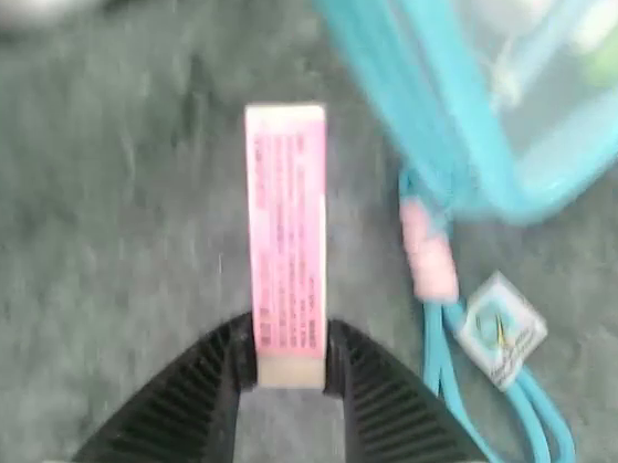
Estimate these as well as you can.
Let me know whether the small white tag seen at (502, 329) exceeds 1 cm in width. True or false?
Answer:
True.
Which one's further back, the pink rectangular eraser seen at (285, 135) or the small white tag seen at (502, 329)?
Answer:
The small white tag.
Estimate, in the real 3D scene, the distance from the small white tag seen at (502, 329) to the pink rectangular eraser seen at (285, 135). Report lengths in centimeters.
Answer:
13.7 cm.
